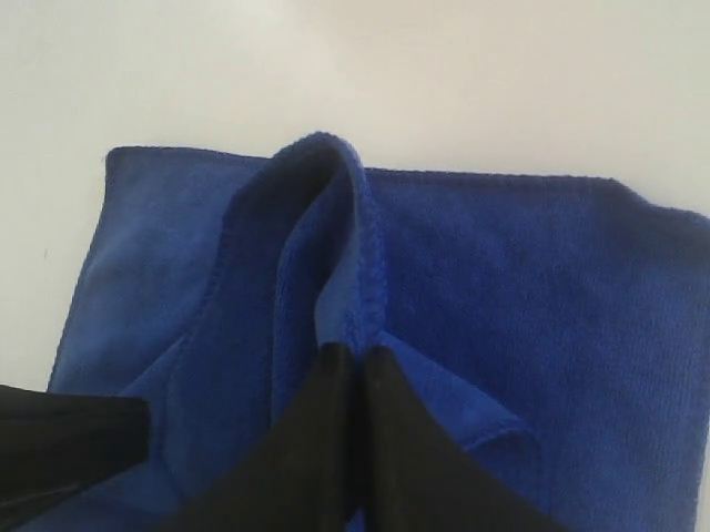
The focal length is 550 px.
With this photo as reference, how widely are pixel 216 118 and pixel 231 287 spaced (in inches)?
3.91

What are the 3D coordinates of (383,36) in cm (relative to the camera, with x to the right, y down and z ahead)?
(1.4, -9.5, 25.0)

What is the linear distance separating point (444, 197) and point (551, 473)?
0.103 m

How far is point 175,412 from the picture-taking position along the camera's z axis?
233mm

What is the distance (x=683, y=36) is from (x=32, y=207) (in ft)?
1.167

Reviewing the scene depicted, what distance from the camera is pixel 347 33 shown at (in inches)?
10.25

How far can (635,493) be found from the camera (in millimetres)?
162

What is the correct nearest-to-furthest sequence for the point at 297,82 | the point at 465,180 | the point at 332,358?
the point at 332,358, the point at 465,180, the point at 297,82

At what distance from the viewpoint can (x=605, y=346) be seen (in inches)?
6.91

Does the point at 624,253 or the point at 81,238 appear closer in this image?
the point at 624,253

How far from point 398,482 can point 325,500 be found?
0.010 m

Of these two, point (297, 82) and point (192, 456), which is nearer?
point (192, 456)

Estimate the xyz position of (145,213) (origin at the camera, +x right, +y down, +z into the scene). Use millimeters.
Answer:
(-111, -17, 294)

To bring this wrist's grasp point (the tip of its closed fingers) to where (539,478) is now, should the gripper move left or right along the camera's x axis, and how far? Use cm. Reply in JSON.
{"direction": "right", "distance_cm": 5.9}

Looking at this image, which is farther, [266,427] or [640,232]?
[266,427]

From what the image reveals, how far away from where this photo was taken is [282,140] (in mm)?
263

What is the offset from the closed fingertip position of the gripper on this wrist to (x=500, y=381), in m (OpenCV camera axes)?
(0.051, 0.015, 0.067)

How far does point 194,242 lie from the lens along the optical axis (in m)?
0.271

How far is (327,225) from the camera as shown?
21.5cm

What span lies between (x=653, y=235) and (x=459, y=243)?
6.4 centimetres

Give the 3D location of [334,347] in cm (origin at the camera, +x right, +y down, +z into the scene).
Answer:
(-0.4, 2.1, 11.3)

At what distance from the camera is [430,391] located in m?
0.183

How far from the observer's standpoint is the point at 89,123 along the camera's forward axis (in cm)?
34.1

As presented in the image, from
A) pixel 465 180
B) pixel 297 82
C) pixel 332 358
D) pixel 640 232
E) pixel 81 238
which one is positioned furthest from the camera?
pixel 81 238

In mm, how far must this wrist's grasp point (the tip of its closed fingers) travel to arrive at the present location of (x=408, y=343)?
89

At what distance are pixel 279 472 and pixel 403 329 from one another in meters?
0.141

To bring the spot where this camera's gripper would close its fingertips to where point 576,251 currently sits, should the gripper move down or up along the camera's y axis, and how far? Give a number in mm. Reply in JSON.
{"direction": "up", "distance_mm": 30}
